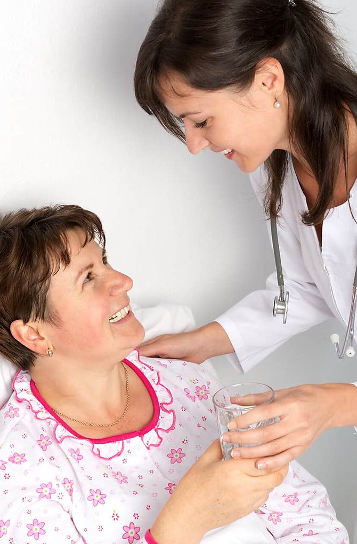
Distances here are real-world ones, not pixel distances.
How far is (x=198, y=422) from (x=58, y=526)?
45 centimetres

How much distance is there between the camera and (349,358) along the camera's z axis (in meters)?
2.71

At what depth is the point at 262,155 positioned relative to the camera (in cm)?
154

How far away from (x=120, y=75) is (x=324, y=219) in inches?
23.6

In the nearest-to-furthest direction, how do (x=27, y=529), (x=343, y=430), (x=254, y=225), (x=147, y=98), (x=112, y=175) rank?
(x=27, y=529) → (x=147, y=98) → (x=112, y=175) → (x=254, y=225) → (x=343, y=430)

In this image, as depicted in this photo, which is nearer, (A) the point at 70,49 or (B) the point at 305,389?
(B) the point at 305,389

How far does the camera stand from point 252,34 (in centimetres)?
140

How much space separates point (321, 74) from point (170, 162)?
0.56 metres

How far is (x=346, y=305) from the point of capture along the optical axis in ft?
5.87

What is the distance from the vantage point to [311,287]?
200cm

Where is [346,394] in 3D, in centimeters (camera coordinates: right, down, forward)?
(33, 24, 143)

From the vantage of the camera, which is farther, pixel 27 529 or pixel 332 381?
pixel 332 381

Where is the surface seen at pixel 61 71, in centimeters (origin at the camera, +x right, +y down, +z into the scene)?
(-26, -44, 165)

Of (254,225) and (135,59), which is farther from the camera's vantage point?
(254,225)

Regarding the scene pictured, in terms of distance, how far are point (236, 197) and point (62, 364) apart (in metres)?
0.90

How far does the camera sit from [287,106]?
1.51 meters

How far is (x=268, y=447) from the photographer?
3.97 ft

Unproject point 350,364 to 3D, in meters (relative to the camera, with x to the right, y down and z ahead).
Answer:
(0.63, 0.34, 2.70)

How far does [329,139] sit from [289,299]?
1.91 feet

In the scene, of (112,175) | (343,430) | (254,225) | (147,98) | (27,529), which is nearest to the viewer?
(27,529)

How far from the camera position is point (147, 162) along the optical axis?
75.3 inches

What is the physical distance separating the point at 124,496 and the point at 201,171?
995 millimetres

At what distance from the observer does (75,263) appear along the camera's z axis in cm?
151
